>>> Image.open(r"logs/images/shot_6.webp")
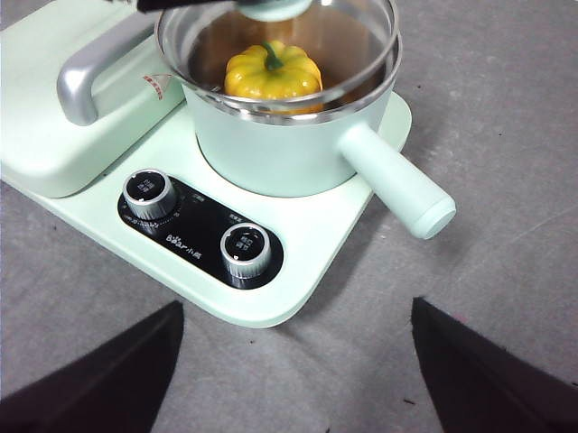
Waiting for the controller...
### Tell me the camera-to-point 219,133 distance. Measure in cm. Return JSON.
{"result_cm": 27.6}

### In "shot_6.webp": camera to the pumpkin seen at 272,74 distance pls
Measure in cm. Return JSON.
{"result_cm": 31.5}

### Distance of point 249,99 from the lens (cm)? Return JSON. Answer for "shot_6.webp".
{"result_cm": 24.0}

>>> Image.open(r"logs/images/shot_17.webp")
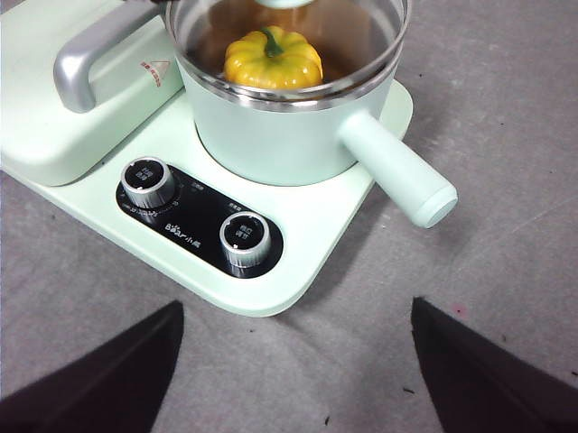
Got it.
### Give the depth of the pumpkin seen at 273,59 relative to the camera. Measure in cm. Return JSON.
{"result_cm": 31.2}

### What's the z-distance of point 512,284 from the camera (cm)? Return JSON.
{"result_cm": 33.8}

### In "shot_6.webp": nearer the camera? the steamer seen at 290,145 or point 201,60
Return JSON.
{"result": "steamer seen at 290,145"}

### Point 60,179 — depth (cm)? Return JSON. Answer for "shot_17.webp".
{"result_cm": 29.8}

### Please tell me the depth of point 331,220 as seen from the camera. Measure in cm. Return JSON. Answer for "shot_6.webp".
{"result_cm": 30.6}

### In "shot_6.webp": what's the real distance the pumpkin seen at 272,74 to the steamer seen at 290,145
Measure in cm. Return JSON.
{"result_cm": 8.4}

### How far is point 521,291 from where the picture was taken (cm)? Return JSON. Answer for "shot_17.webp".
{"result_cm": 33.5}

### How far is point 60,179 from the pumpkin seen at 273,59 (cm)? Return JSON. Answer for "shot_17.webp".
{"result_cm": 18.0}

